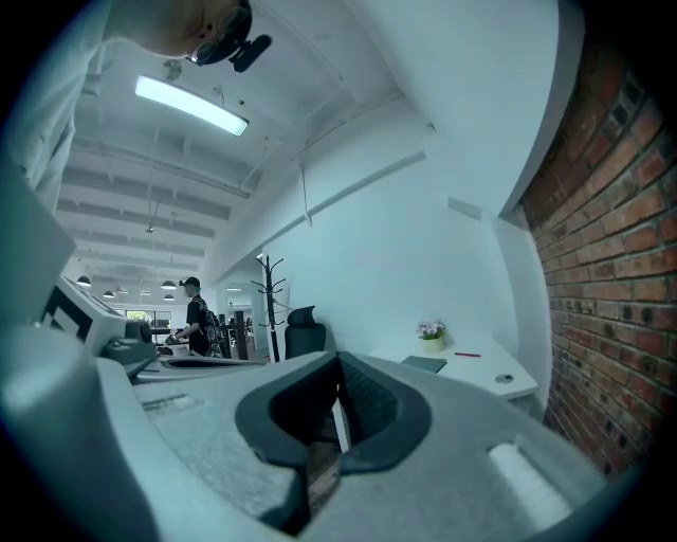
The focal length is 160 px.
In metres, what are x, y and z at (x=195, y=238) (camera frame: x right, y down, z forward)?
(-4.503, -1.019, 3.976)

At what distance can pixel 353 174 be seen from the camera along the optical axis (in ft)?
4.72

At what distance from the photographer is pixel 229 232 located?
3572 mm

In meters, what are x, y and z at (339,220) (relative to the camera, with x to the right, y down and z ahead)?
(0.004, -0.505, 1.559)

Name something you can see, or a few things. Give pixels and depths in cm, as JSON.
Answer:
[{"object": "flower pot", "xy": [431, 336], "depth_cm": 85.3}]

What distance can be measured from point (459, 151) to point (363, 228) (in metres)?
0.96

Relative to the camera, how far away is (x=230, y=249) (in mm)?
3340

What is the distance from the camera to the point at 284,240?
6.887ft

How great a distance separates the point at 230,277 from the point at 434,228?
4.32m

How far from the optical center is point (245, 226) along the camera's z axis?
2909 millimetres

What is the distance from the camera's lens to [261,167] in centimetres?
250.1

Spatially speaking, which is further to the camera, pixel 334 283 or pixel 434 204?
pixel 334 283

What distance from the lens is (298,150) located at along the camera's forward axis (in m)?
2.11

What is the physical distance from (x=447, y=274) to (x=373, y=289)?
558mm

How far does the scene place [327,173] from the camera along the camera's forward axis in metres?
1.67

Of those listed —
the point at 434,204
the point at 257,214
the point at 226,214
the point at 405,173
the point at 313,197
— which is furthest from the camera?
the point at 226,214

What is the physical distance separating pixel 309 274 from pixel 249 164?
244.0 cm

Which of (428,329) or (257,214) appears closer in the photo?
(428,329)
